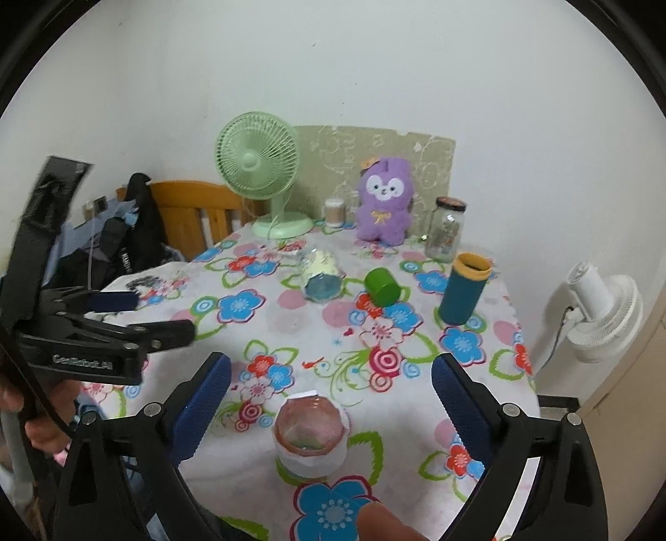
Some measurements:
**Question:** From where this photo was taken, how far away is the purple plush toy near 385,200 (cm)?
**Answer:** Around 57.4 centimetres.

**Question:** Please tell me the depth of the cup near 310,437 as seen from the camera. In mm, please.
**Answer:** It's about 173 millimetres away.

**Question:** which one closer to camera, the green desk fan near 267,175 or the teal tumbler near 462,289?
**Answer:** That's the teal tumbler.

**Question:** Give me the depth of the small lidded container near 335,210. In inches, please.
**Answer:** Looks like 26.9 inches.

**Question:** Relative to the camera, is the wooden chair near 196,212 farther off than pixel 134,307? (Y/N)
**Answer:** Y

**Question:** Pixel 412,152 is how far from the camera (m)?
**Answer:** Roughly 0.575 metres.

